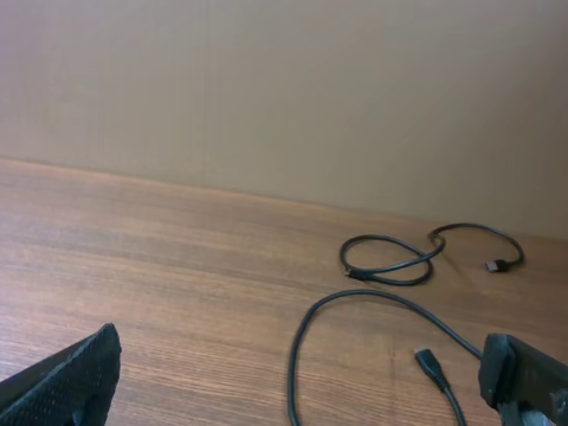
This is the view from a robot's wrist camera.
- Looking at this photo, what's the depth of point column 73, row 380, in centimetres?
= 7.9
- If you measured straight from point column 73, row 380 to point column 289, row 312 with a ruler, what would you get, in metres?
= 0.321
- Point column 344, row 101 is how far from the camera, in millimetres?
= 566
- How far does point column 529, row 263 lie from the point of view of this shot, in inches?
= 20.5
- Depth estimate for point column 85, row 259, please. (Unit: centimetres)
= 44.4
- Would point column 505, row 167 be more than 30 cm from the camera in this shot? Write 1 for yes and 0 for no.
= 1
